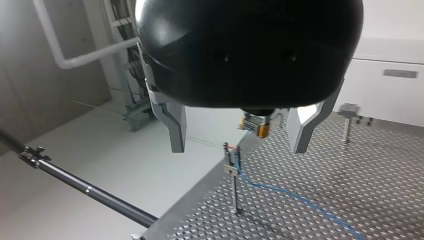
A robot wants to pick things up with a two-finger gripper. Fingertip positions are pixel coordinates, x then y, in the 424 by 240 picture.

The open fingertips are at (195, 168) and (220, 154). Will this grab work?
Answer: No

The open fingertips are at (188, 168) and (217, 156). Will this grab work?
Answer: No

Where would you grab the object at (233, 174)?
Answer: [[215, 163], [250, 154]]

